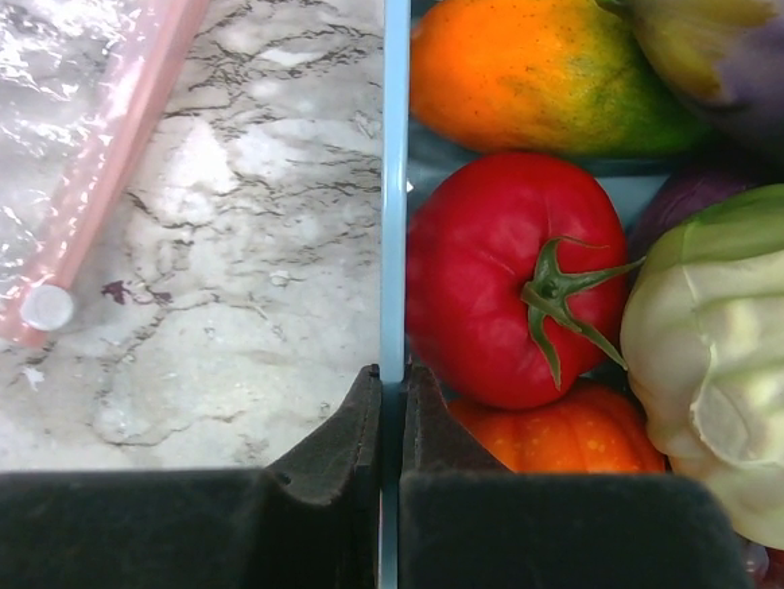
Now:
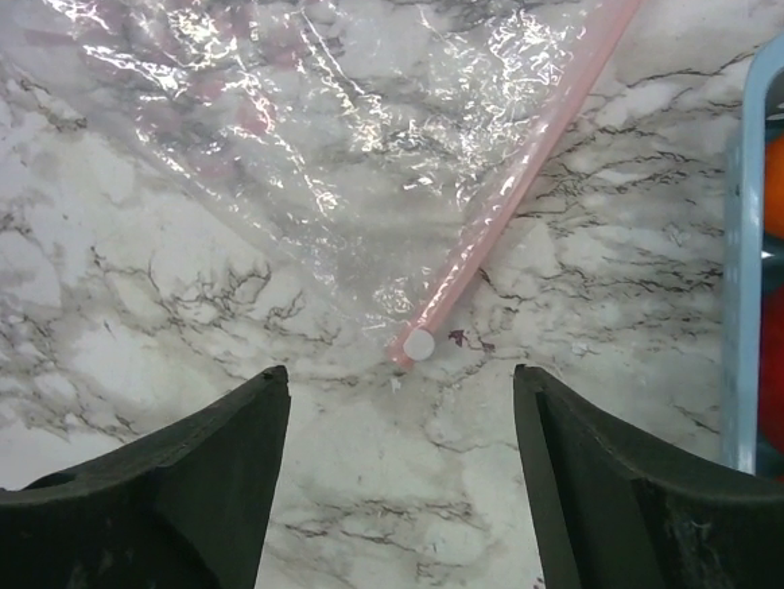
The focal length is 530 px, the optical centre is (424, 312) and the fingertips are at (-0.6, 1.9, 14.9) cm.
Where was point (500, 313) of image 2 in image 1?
[169, 249]
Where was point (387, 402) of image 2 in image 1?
[26, 405]
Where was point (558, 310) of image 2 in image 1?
[245, 234]
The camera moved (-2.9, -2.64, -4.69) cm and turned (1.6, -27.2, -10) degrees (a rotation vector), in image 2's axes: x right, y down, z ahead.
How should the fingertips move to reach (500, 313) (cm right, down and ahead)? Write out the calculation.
Same point in image 1: (169, 249)
Lens distortion: small
With the camera's turn undone = (169, 249) rotated by (-1.6, 27.2, 10) degrees = (449, 251)
Parallax in y = 251 - 313 = -62 px
Pixels from centre = 251 - 312 = -61 px
Depth = (focal length * move down - pixels from centre * move ahead) / parallax = (530 * (-2.64) - (-61) * (-4.69)) / (-62) = (-1399.2 - 286.09) / (-62) = -1685.29 / (-62) = 27.2 cm
Right of the camera = (x - centre x) * depth / focal length = (500 - 424) * 27.2 / 530 = 3.9 cm
Down from the camera = (y - centre y) * depth / focal length = (313 - 312) * 27.2 / 530 = 0.1 cm
Offset = (right, down, depth) - fingertips = (3.9, 0.1, 27.2) - (-0.6, 1.9, 14.9) = (4.5, -1.8, 12.3) cm
Between the fingers? no
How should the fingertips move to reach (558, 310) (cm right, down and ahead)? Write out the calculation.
Same point in image 1: (245, 234)
Lens distortion: small
With the camera's turn undone = (245, 234) rotated by (-1.6, 27.2, 10) degrees = (517, 245)
Parallax in y = 245 - 310 = -65 px
Pixels from centre = 245 - 312 = -67 px
Depth = (focal length * move down - pixels from centre * move ahead) / parallax = (530 * (-2.64) - (-67) * (-4.69)) / (-65) = (-1399.2 - 314.23) / (-65) = -1713.43 / (-65) = 26.4 cm
Right of the camera = (x - centre x) * depth / focal length = (558 - 424) * 26.4 / 530 = 6.7 cm
Down from the camera = (y - centre y) * depth / focal length = (310 - 312) * 26.4 / 530 = -0.1 cm
Offset = (right, down, depth) - fingertips = (6.7, -0.1, 26.4) - (-0.6, 1.9, 14.9) = (7.3, -2.0, 11.5) cm
Between the fingers? no
